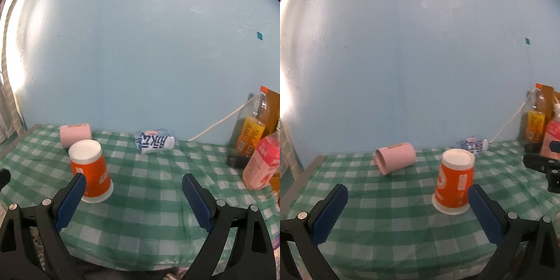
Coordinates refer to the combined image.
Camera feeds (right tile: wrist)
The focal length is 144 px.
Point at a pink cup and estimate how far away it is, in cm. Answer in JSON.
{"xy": [396, 157], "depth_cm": 37.0}
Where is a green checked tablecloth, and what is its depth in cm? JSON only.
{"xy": [384, 218], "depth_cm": 25.0}
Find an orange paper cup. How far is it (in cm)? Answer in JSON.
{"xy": [454, 181], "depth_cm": 23.1}
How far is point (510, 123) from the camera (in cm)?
49.6
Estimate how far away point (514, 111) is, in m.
0.48
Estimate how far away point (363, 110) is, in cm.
46.2
